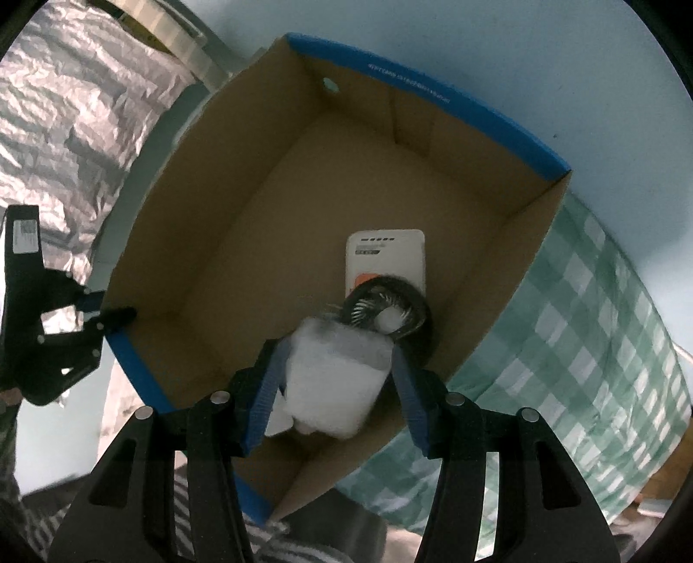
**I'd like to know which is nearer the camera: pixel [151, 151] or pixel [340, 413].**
Pixel [340, 413]

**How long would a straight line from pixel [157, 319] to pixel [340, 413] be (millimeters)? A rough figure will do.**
223 mm

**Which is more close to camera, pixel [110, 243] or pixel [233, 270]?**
Pixel [233, 270]

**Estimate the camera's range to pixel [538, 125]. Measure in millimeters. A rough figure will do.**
152 mm

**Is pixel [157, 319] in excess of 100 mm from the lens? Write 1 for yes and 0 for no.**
1

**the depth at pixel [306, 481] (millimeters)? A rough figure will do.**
159 mm

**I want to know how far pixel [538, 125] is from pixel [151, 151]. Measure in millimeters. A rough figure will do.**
631 mm

